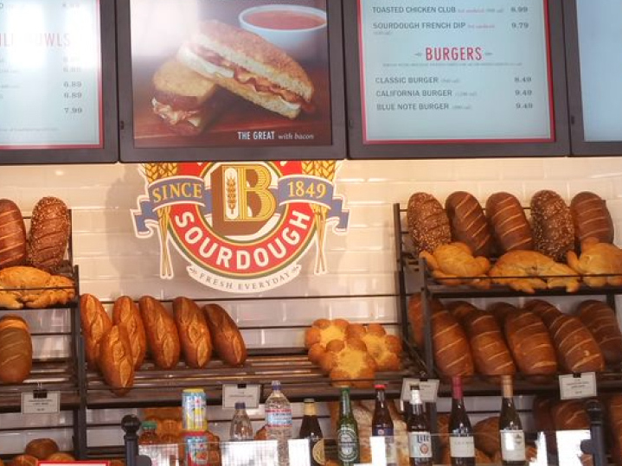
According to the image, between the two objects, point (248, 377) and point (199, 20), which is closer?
point (199, 20)

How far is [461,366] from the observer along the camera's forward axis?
5.36 metres

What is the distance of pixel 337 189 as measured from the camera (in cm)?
575

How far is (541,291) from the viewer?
5.48 m

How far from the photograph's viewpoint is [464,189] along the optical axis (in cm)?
591

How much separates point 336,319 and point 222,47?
8.51ft

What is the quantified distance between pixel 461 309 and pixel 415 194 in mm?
556

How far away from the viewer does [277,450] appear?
3406 mm

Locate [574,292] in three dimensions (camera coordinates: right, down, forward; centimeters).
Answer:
(113, 26, 561)

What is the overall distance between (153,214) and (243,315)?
704 millimetres

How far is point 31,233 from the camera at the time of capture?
513 cm

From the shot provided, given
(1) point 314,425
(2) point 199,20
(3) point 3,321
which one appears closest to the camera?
(2) point 199,20

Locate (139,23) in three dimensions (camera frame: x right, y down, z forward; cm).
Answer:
(-44, -54, 313)

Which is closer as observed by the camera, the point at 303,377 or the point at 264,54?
the point at 264,54

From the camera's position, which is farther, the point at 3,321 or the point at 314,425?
the point at 3,321

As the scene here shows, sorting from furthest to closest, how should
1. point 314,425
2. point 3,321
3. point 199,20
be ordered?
point 3,321 → point 314,425 → point 199,20

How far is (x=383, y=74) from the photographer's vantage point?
10.8ft

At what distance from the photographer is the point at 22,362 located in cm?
490

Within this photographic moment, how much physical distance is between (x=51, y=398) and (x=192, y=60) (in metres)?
2.09

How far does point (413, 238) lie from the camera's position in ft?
18.2

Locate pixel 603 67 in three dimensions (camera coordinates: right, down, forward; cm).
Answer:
(78, -45, 348)

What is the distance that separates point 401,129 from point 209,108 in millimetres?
512

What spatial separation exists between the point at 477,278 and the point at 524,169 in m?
0.80
